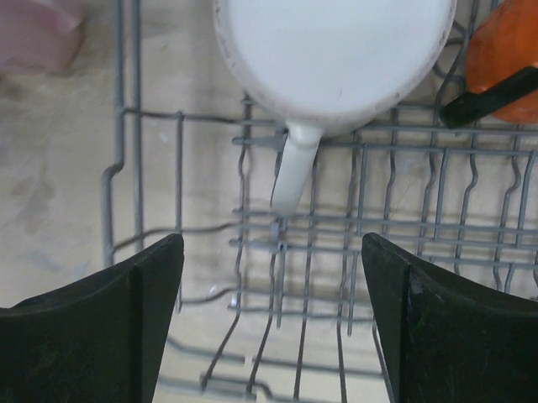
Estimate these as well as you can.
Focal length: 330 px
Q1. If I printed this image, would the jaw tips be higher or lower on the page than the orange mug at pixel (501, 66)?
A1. The jaw tips are lower in the image.

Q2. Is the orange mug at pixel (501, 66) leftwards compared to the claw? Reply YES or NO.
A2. NO

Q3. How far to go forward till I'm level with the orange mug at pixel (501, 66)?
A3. Estimated 9.8 centimeters.

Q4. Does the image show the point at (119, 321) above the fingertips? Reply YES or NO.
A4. NO.

